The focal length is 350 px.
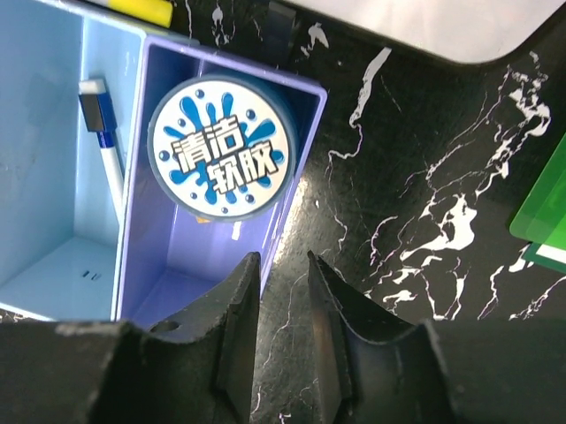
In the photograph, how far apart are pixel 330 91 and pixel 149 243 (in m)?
0.139

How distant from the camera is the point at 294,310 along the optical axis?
270 mm

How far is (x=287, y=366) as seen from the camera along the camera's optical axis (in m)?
0.296

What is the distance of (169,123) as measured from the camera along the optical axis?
14.2cm

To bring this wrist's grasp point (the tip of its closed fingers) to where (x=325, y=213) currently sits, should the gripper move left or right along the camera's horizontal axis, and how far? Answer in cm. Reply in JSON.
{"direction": "right", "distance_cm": 2.8}

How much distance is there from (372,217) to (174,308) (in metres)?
0.145

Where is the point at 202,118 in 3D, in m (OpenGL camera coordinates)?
(-0.034, 0.040, -0.141)

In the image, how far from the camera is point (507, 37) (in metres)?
0.147

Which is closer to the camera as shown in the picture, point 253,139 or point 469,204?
point 253,139

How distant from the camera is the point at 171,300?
0.235 metres

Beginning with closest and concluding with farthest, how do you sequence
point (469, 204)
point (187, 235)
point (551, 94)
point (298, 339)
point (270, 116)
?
point (270, 116) < point (551, 94) < point (469, 204) < point (187, 235) < point (298, 339)

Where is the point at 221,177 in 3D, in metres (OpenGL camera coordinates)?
(-0.028, 0.016, -0.151)

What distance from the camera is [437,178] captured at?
0.707 ft

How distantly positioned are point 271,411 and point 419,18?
1.080 feet

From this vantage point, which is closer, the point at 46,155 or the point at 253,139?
the point at 253,139

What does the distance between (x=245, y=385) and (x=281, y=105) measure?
103 mm

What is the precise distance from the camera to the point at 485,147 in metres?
0.204

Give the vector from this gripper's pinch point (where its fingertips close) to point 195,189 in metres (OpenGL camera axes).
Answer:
(-0.038, 0.031, -0.005)

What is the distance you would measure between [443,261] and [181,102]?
19.7 cm

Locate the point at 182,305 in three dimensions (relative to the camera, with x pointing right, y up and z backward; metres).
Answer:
(-0.071, -0.061, -0.235)

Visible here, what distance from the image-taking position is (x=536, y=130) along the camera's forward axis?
7.77 inches

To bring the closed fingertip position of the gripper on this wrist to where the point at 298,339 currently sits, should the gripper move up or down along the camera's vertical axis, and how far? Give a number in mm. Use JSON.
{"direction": "down", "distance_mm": 82}

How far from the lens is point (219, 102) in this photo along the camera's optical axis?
13.7cm

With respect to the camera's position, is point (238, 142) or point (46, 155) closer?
point (238, 142)

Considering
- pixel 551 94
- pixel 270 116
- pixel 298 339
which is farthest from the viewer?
pixel 298 339

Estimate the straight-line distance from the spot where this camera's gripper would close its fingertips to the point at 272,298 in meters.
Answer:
0.127

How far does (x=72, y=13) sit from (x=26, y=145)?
76 mm
